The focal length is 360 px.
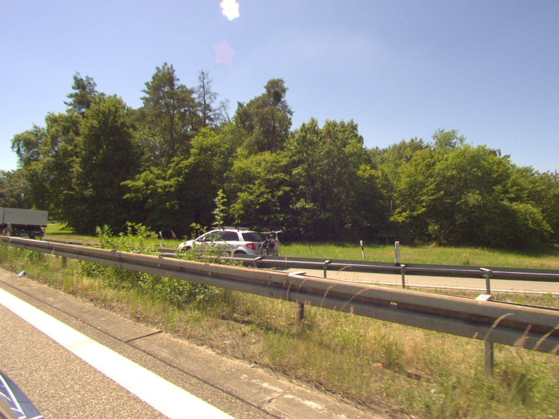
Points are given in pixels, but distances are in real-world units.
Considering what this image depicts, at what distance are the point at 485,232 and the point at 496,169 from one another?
302 inches

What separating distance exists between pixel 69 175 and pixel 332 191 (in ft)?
92.4

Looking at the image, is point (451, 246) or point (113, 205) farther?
point (113, 205)

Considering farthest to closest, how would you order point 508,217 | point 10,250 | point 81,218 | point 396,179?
point 396,179 > point 81,218 > point 508,217 > point 10,250

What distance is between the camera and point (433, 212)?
3545 cm

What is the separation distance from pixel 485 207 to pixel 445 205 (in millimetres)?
3801

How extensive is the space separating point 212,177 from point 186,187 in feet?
12.9

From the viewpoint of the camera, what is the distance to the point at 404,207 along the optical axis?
36.9 meters

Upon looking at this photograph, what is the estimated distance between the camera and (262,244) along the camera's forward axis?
14.2m

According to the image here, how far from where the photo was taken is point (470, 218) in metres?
35.0

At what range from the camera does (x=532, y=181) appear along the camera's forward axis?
127 feet

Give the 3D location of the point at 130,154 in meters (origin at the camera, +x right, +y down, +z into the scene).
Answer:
(-15.97, -5.72, 38.71)

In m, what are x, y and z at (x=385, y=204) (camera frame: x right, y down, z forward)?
(10.67, -0.51, 35.33)

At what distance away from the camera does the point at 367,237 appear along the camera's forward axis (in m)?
34.1

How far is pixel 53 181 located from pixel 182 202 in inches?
627

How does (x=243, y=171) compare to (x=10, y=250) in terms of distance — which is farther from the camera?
(x=243, y=171)

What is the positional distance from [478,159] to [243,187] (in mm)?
22684

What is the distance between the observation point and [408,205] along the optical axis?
36.5 m

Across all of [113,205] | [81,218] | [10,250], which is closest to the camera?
[10,250]

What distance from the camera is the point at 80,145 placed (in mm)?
37499

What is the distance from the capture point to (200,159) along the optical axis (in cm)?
3405

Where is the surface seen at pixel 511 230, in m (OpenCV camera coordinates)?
(21.84, 1.94, 32.87)

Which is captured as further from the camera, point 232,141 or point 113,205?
point 232,141
